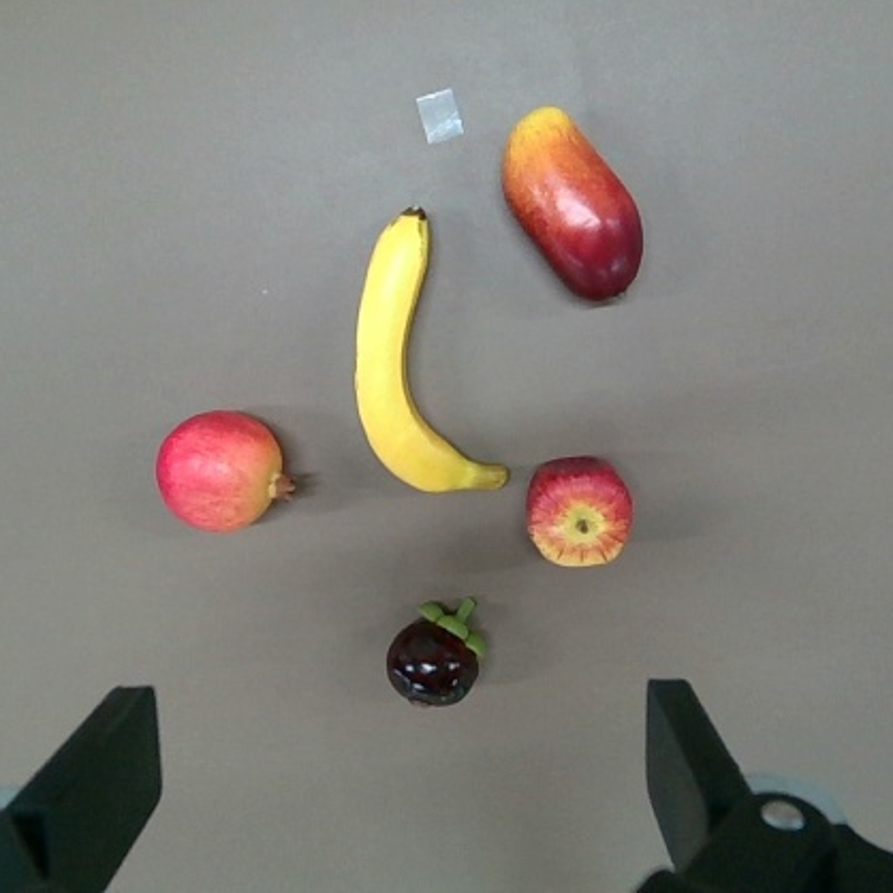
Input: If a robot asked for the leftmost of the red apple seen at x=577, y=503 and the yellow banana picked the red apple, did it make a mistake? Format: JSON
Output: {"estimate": "yes"}
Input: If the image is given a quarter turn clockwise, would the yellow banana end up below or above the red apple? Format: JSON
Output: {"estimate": "above"}
